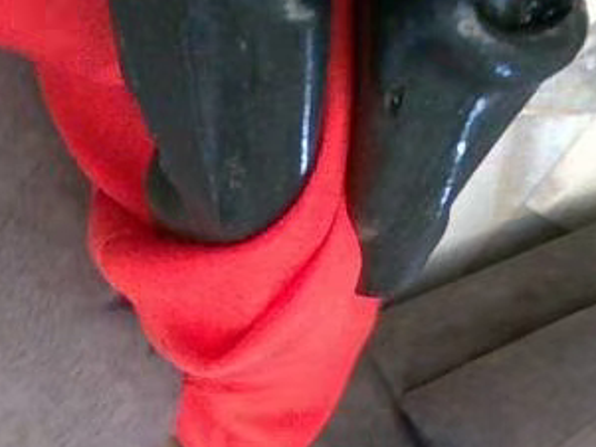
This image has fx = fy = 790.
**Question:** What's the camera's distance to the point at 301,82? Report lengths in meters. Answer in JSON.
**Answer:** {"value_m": 0.06}

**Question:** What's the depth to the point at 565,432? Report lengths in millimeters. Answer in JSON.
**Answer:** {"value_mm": 773}

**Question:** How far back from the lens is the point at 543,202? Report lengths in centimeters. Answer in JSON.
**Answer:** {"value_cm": 109}

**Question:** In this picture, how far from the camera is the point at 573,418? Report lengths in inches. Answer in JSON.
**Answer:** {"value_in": 31}

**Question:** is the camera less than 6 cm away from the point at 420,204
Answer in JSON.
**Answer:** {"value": false}

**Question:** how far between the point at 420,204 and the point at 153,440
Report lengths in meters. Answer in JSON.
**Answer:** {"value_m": 0.23}

